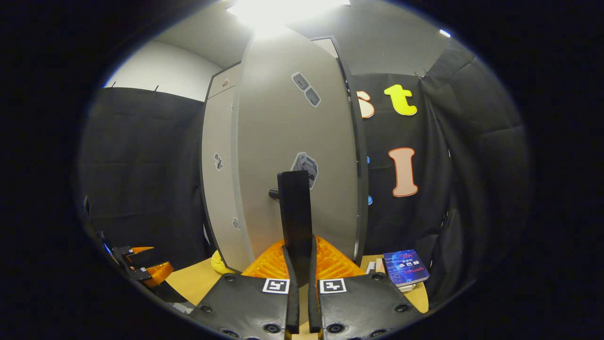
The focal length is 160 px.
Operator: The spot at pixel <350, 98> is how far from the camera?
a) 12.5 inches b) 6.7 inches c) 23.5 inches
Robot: b
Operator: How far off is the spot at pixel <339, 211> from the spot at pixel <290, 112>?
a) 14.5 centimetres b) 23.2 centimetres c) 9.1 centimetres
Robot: a
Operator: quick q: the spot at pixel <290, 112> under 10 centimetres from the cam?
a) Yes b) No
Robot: b
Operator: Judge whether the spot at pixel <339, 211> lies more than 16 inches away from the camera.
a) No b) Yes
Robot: a
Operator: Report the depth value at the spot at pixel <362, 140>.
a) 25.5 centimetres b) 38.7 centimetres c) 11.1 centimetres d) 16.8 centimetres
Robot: d
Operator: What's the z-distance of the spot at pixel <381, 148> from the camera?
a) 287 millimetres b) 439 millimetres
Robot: b
